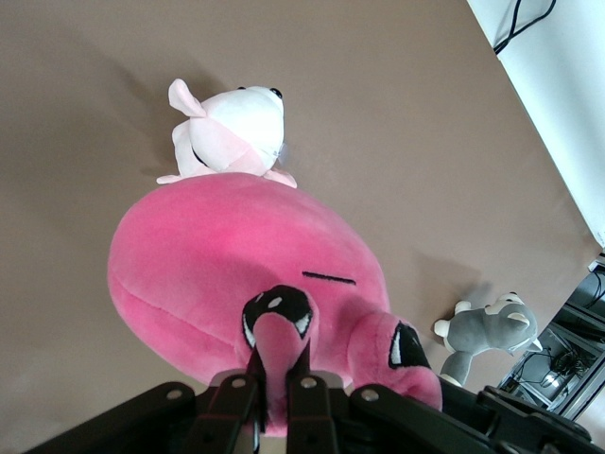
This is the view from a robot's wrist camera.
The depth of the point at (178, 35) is 46.0 cm.
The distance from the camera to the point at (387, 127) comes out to 62.6 cm.
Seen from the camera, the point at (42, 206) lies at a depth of 46.2 cm.
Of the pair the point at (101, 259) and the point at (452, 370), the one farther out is the point at (452, 370).
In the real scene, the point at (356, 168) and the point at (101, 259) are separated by 41.9 cm, point to point.
